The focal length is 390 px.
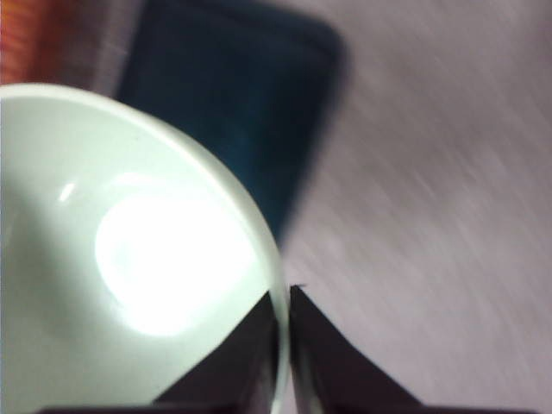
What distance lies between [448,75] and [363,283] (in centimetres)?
14.5

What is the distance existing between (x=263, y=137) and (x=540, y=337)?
0.219m

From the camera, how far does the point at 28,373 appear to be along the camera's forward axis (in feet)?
0.474

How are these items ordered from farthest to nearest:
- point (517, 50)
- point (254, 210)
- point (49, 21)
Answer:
point (49, 21) → point (517, 50) → point (254, 210)

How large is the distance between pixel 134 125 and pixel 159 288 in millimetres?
66

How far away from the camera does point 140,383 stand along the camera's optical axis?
14.8 cm

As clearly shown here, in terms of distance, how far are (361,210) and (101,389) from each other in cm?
18.1

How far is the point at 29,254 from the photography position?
154 mm

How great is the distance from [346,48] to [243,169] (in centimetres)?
10.6

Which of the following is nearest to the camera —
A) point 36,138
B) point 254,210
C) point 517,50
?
point 254,210

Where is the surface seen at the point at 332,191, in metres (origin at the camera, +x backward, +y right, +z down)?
(-0.268, 0.034, -0.010)

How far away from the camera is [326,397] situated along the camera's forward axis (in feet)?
0.225

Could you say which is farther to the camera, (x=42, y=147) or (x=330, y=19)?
(x=330, y=19)

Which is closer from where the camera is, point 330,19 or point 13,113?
point 13,113

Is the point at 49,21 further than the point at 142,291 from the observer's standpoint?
Yes

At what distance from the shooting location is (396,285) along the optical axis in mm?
261

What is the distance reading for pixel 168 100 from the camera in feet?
0.948

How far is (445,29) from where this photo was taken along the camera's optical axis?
24.8 cm

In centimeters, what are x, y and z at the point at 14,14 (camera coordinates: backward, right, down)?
(-25.0, -17.4, -12.4)

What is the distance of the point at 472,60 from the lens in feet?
0.803

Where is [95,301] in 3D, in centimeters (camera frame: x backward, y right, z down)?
(-15.9, -7.6, 3.9)

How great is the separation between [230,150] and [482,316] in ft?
0.657

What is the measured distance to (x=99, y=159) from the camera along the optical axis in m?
0.141
